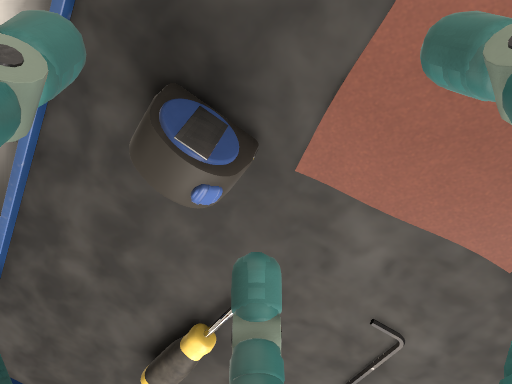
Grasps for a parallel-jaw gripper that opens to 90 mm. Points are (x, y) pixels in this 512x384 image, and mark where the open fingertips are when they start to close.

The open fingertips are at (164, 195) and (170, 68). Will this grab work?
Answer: Yes

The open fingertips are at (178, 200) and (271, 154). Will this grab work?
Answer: Yes

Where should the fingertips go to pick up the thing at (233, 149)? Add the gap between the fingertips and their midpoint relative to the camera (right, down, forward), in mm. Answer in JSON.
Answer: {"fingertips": [[135, 109], [241, 187]], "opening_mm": 80, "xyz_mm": [-41, -26, 287]}

